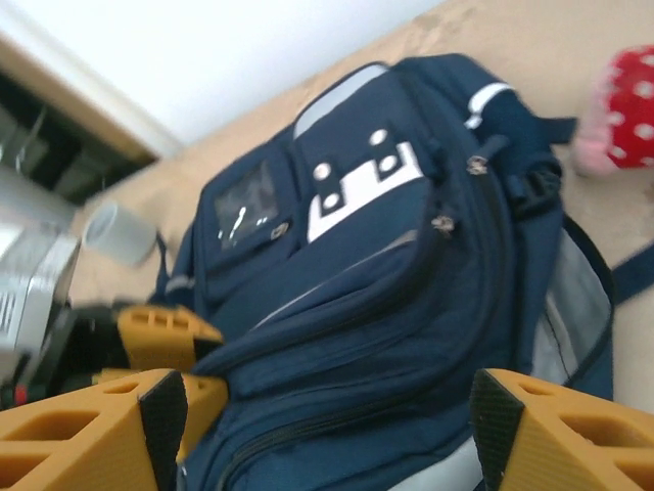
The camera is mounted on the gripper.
To centre the plush in the shot, which way should the camera pan, right or left?
right
Does the right half of the photo contain more or less of the plush than the left half?
more
